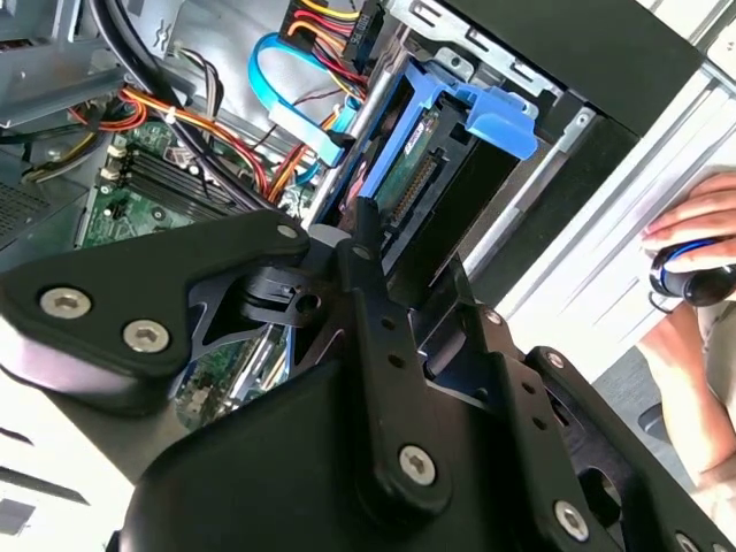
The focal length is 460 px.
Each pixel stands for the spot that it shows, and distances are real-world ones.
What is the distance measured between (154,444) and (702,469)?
0.787 m

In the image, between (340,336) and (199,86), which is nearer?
(340,336)

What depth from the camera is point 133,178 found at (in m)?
0.353

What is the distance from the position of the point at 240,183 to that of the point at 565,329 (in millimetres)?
345

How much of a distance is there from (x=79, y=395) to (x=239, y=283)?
4.3cm

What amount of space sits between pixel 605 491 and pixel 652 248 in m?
0.364

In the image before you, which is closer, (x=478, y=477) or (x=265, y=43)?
(x=478, y=477)

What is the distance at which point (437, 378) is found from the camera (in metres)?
0.126

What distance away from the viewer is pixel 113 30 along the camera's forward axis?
217 mm

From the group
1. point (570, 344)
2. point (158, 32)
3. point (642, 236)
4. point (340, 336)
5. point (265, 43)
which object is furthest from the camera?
point (570, 344)

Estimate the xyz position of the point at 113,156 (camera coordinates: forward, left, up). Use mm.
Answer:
(338, 190, 87)

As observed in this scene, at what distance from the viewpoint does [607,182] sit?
38.1cm

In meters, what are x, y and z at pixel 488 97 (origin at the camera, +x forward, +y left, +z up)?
(0.122, -0.033, 0.048)

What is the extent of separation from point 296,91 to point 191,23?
0.084 metres

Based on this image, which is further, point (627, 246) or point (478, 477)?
point (627, 246)

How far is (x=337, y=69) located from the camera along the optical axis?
0.744 feet

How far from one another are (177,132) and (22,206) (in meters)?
0.145

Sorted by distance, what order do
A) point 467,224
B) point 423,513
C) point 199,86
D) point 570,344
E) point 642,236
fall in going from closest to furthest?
point 423,513 < point 467,224 < point 199,86 < point 642,236 < point 570,344

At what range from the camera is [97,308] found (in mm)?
68

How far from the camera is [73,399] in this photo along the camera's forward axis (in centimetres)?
6.4

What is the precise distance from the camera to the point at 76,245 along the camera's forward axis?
0.400 metres

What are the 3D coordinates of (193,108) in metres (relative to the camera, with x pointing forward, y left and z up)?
(0.341, 0.131, 0.124)

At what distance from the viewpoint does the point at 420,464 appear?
66mm
